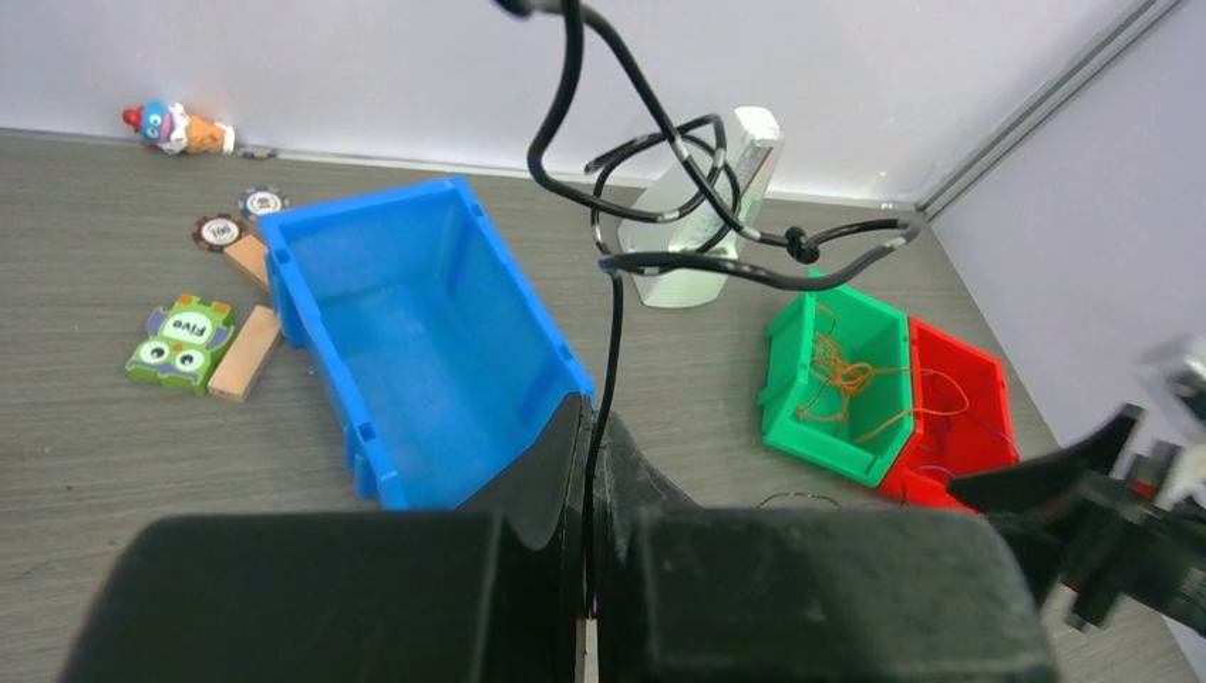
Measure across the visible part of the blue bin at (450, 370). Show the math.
Physical span ≈ 15.2 cm
Edge pixels: (321, 378), (527, 284)
Span in the image = √((527 − 321)² + (378 − 284)²) = 226 px
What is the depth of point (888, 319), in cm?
63.2
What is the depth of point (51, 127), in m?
0.509
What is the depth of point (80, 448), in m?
0.398
